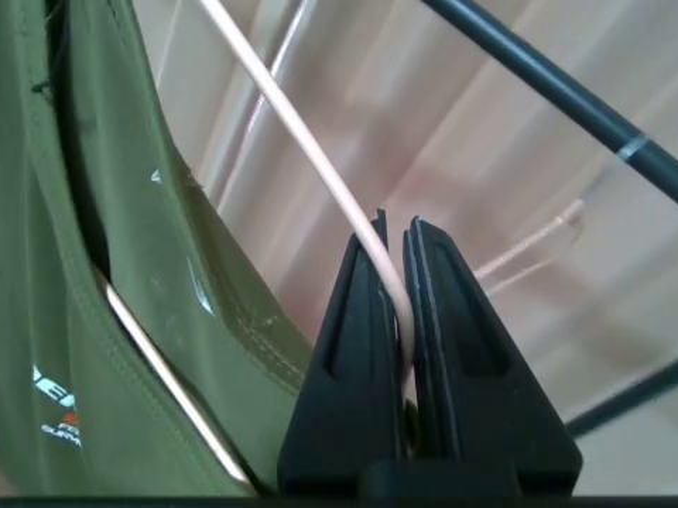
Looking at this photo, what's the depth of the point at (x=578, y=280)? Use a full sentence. The distance between the lens and the point at (x=578, y=280) is 0.653 metres.
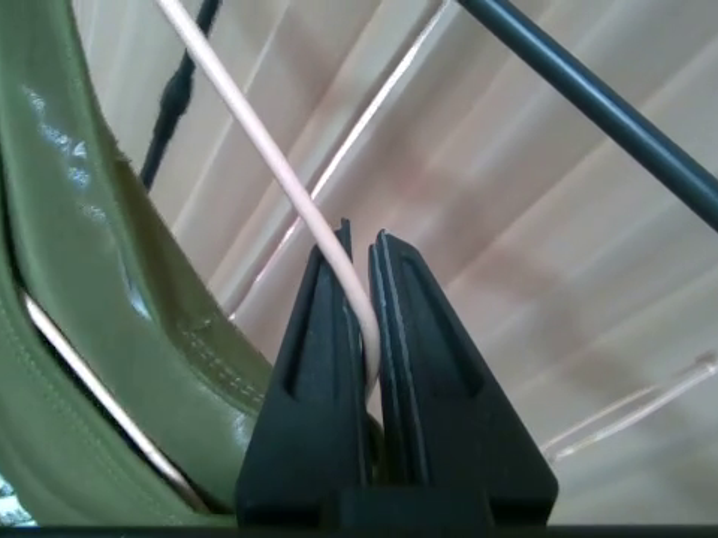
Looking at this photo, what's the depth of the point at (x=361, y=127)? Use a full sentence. The distance between the lens and the point at (x=361, y=127) is 0.688 metres.
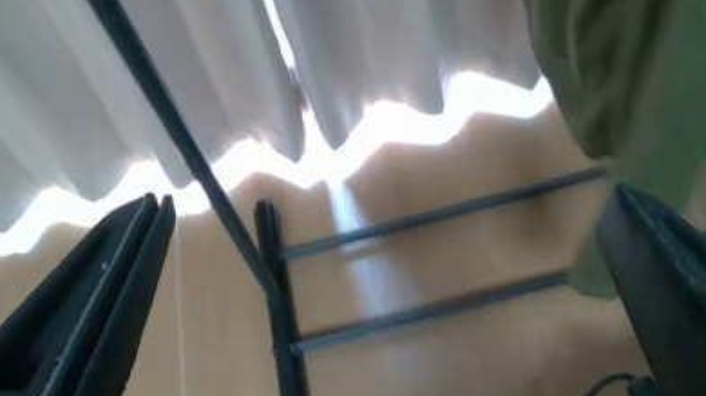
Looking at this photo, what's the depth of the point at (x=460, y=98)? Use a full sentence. The distance between the lens and the point at (x=460, y=98) is 1.019 metres.
